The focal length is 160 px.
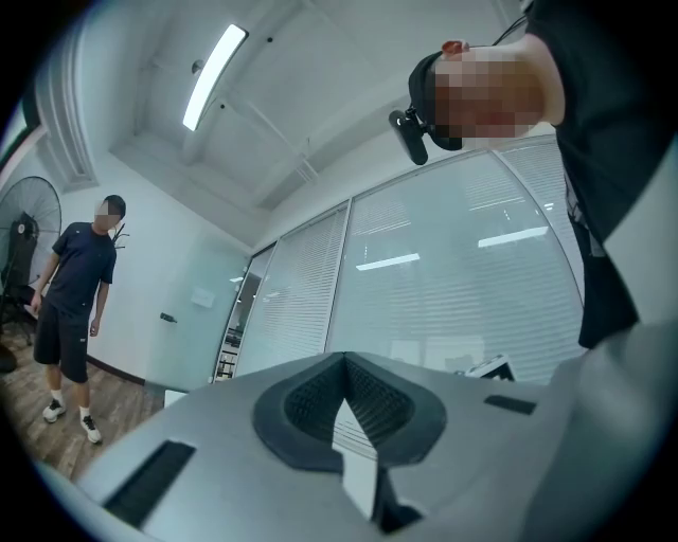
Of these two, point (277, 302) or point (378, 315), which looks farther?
point (277, 302)

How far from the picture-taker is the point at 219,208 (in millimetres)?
2148

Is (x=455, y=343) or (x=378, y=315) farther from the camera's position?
(x=378, y=315)

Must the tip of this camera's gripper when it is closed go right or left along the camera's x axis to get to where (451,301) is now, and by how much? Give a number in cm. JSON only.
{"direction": "right", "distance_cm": 42.1}

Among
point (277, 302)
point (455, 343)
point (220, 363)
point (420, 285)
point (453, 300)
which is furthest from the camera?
point (220, 363)

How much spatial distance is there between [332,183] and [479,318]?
173.6 centimetres

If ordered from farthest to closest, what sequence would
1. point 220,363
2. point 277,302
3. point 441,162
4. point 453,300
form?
point 220,363 → point 277,302 → point 441,162 → point 453,300

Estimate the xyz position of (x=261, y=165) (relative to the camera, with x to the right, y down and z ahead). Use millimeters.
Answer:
(-1207, -1598, 2061)

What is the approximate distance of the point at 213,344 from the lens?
1.721 meters

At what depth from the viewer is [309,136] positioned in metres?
1.615

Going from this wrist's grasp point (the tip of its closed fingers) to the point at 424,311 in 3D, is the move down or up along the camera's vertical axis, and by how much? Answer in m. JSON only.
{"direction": "down", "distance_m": 0.116}

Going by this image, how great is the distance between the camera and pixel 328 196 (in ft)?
4.984

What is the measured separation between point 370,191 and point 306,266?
30.55 inches

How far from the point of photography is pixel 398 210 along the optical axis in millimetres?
912

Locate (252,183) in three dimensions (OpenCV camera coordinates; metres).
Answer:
(-1.502, -1.484, 2.369)

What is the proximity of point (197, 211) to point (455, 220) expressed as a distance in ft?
9.793

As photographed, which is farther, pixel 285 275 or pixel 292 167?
pixel 292 167

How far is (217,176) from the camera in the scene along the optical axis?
2108 mm

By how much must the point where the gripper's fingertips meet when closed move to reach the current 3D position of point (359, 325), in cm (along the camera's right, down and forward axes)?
(8.6, 21.4, 62.3)

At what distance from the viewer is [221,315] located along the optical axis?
1.890 meters

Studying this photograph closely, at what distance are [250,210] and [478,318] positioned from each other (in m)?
3.245

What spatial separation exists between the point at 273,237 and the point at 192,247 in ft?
3.823

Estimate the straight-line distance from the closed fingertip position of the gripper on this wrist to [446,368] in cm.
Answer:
57.1

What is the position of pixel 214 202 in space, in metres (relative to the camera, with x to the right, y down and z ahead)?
(-2.012, -1.075, 2.078)

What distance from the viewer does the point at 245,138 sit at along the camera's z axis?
1.646 m

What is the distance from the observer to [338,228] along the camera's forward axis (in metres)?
1.216

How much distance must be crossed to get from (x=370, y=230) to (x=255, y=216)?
2505 millimetres
